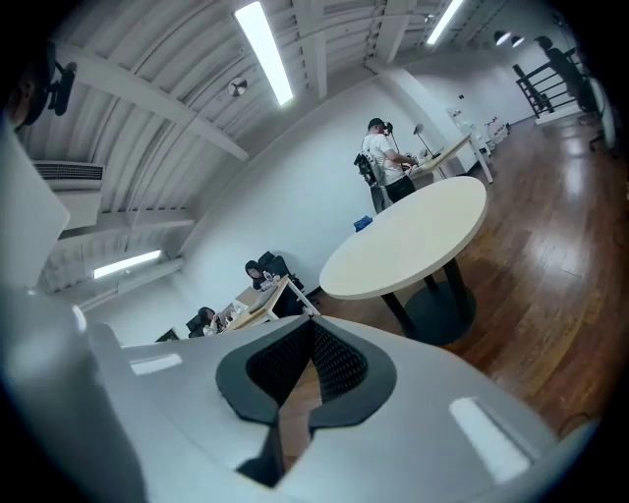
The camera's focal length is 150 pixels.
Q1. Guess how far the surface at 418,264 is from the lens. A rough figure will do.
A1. ~1 ft

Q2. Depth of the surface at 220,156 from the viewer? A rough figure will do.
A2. ~6 ft

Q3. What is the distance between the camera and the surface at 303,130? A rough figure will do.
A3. ~6 ft

